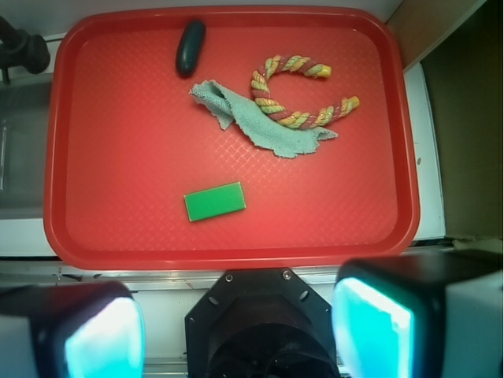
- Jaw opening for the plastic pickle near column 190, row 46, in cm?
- ~2.4 centimetres
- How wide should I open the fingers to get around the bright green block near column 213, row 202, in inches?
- ~1.1 inches
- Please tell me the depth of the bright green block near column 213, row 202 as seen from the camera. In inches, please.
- ~10.5 inches
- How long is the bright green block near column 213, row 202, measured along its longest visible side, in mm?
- ~61 millimetres
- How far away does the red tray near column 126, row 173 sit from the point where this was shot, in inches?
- ~10.8 inches
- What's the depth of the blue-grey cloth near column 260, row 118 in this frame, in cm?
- ~26.3 centimetres
